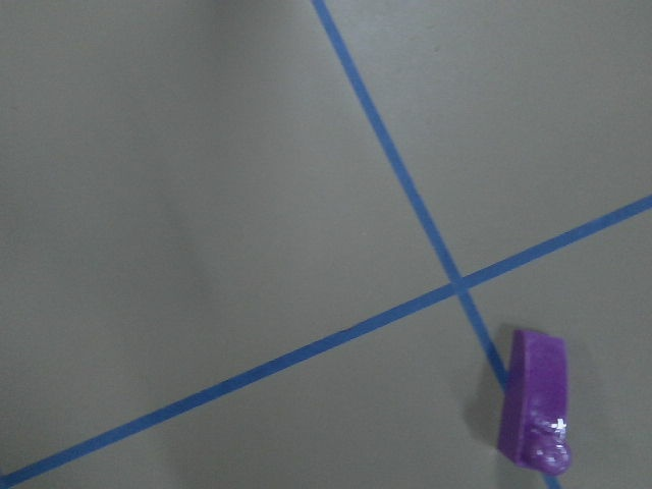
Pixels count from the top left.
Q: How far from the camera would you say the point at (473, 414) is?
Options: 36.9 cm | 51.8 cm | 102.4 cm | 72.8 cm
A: 36.9 cm
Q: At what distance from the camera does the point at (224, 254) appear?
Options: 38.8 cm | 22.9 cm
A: 38.8 cm
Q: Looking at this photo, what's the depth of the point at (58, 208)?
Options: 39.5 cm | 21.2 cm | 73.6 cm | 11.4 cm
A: 39.5 cm
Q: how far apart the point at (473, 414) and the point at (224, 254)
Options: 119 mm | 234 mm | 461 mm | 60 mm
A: 234 mm
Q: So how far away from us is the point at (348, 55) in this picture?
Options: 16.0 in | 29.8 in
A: 16.0 in
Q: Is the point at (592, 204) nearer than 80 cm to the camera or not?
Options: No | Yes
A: Yes
